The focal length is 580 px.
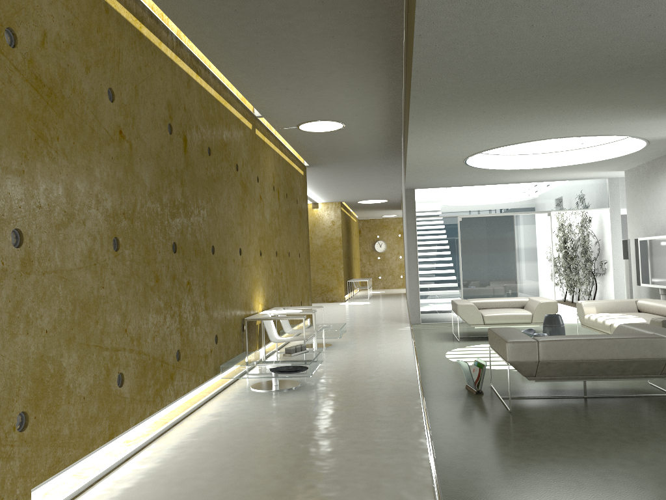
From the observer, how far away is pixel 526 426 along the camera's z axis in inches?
167

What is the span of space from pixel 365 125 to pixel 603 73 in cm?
433

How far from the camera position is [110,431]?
144 inches

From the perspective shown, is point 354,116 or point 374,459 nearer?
point 374,459

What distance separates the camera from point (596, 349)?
15.0 feet

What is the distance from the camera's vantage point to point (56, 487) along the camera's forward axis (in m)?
3.13

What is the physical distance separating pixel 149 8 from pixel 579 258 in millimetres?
10707

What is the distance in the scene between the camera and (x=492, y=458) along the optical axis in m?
3.62

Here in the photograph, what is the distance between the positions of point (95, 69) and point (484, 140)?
4816mm

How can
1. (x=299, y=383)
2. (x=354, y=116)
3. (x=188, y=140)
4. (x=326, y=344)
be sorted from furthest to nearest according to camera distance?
1. (x=326, y=344)
2. (x=354, y=116)
3. (x=299, y=383)
4. (x=188, y=140)

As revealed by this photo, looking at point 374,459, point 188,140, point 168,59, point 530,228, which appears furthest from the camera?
point 530,228

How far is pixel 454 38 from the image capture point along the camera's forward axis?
3789mm

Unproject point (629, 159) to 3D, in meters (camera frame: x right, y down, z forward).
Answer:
(4.65, -1.42, 9.03)

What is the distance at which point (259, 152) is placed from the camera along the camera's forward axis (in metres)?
7.98

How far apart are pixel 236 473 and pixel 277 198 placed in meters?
5.93

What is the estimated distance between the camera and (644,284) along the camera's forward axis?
9141 millimetres

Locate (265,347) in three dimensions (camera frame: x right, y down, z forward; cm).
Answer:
(-90, 128, 762)

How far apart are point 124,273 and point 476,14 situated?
2.81 meters

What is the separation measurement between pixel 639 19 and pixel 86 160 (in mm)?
3528

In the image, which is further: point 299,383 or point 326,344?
point 326,344

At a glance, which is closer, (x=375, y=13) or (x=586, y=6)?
(x=586, y=6)

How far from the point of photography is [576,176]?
422 inches

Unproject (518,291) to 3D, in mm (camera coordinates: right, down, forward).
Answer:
(3616, 820, 11273)
